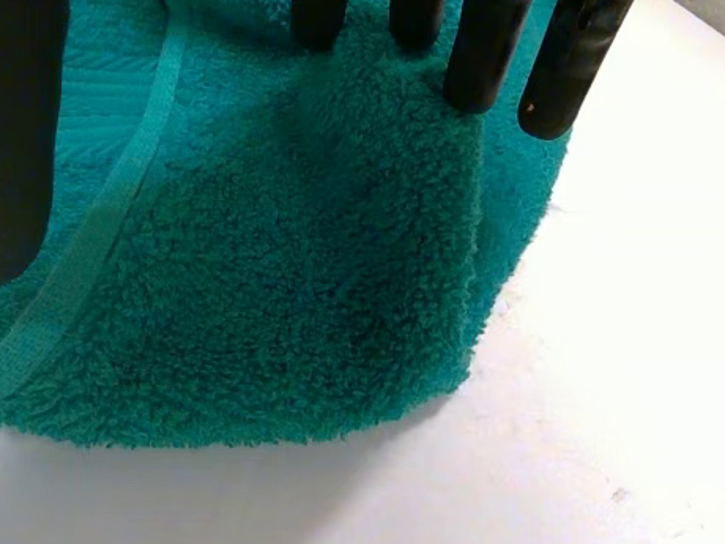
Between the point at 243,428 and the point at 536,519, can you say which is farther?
the point at 536,519

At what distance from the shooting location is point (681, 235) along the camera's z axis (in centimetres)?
29.2

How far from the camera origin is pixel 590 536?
167 millimetres

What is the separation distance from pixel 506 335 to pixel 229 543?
0.356 ft

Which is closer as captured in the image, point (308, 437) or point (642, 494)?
point (308, 437)

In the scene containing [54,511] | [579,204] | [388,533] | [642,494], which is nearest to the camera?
[54,511]

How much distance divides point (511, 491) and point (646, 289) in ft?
0.41

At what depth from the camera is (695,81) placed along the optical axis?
462 millimetres

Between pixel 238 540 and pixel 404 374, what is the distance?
5.2 cm

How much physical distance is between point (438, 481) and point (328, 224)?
0.07 meters

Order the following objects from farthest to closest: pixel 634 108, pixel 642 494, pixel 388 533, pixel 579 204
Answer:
pixel 634 108
pixel 579 204
pixel 642 494
pixel 388 533

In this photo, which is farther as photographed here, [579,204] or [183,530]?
[579,204]

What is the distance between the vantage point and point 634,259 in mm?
262

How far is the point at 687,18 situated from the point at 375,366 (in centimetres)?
61.2

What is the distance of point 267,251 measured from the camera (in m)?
0.15

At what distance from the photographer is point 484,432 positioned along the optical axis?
0.565ft

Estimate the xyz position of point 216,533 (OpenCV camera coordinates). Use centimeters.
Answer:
(-2.9, 5.2, 12.6)

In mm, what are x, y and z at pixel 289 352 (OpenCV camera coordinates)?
(-17, 18, 143)

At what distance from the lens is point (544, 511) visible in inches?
6.50

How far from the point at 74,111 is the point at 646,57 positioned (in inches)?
16.40

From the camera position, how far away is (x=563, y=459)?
0.18 metres

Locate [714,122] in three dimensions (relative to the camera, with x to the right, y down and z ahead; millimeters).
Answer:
(230, -99, 419)

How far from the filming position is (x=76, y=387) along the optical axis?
0.385 ft
